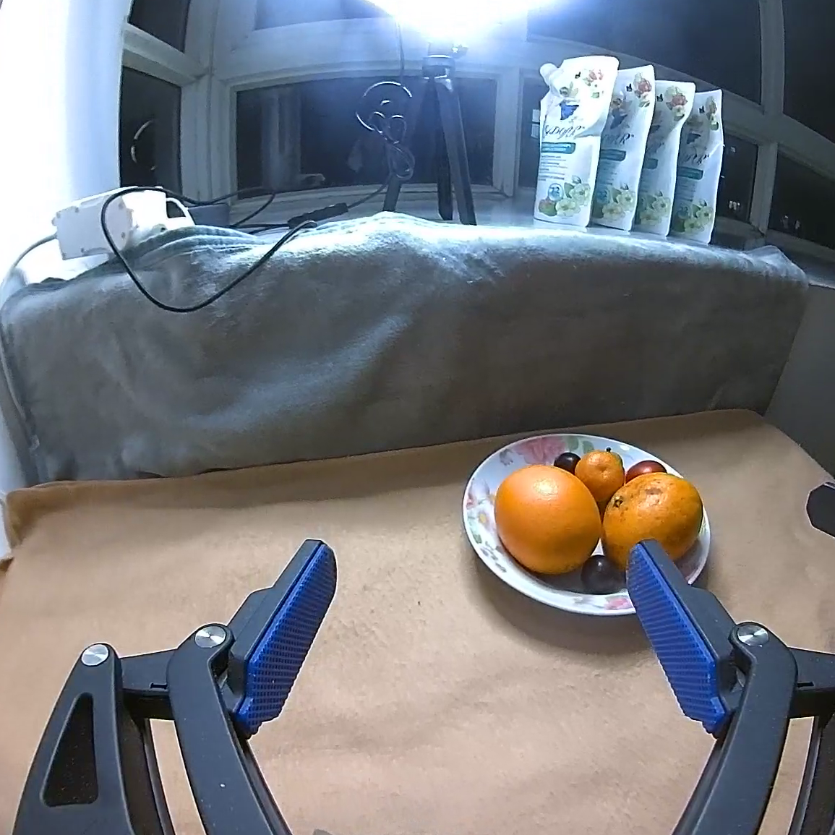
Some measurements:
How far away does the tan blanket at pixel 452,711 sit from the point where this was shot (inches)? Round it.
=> 8 in
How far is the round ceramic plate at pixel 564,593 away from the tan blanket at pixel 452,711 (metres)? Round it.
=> 0.10 m
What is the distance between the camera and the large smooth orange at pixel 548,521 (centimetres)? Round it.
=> 26 cm
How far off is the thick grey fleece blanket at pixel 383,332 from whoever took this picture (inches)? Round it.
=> 12 in
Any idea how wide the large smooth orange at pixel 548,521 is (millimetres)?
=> 72 mm
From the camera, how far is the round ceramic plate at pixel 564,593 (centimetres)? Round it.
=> 26 cm
